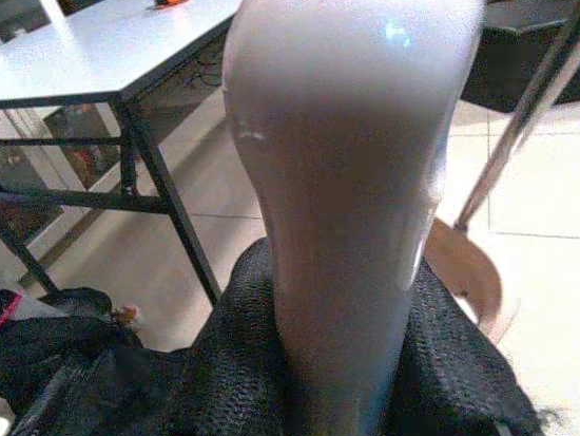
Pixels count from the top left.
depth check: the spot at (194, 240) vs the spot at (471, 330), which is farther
The spot at (194, 240)

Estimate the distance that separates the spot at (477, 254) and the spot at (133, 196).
~56.3 centimeters

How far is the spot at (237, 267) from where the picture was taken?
~7.7 centimeters

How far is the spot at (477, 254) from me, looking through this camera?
~49.6 centimeters

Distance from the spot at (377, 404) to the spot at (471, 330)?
~1.9 centimeters

